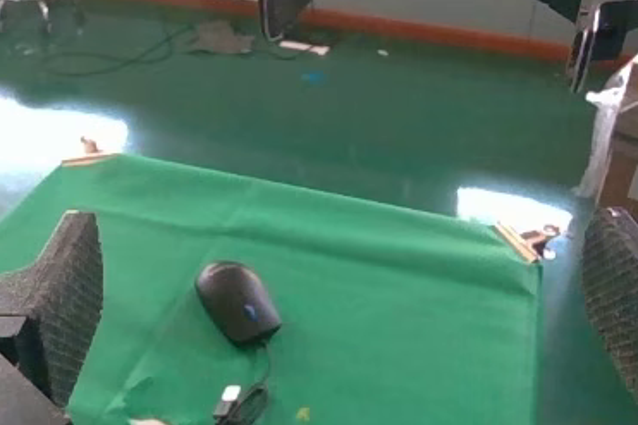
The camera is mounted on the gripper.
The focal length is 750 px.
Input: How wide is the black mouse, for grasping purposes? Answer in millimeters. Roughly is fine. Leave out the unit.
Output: 61
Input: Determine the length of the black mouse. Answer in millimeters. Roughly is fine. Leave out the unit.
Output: 92
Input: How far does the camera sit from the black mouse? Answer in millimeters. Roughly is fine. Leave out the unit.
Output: 698
